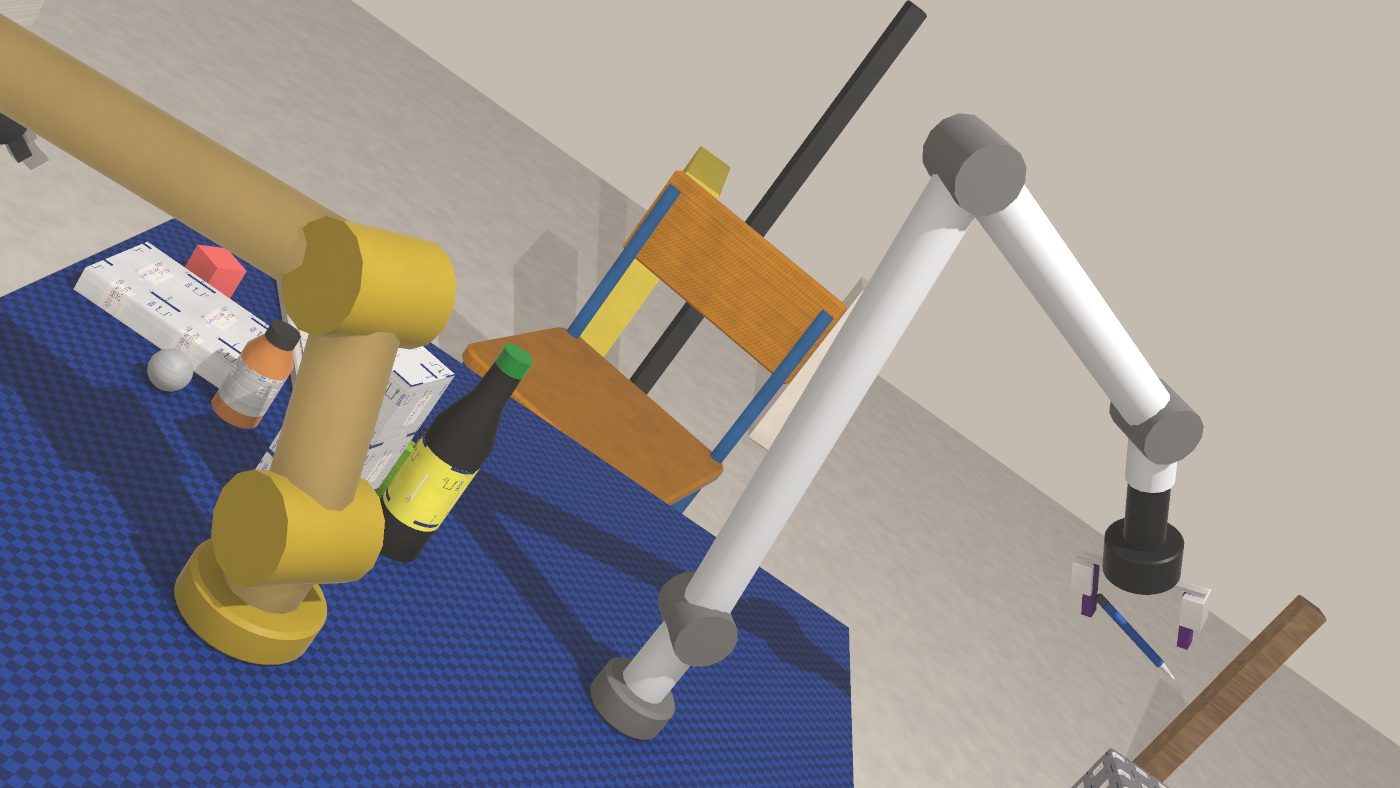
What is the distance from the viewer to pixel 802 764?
1.451m

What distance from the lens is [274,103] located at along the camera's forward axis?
4.159 meters

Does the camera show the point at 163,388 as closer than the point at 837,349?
No

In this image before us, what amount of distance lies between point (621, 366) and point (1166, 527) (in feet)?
9.466

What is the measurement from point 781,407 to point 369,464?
314.9cm

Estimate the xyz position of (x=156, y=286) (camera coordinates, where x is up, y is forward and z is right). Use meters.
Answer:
(0.107, 1.377, -0.541)

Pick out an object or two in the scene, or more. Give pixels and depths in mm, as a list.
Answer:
- ball (170, 369): 1266 mm
- cube (216, 268): 1458 mm

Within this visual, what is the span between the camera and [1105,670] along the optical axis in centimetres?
463.5

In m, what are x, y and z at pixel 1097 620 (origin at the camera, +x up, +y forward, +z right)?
(-0.826, 5.045, 1.450)

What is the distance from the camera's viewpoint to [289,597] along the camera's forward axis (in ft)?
3.499

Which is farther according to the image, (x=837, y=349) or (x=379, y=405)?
(x=837, y=349)

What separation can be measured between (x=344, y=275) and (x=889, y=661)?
2.824m

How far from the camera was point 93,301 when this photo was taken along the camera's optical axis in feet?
4.379

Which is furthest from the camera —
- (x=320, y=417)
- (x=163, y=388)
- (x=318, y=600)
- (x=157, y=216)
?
(x=157, y=216)

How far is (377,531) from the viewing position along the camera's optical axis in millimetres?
1081

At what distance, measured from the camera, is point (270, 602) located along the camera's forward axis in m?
1.061

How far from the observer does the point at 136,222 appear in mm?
3033

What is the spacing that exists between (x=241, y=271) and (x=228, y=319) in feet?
0.310
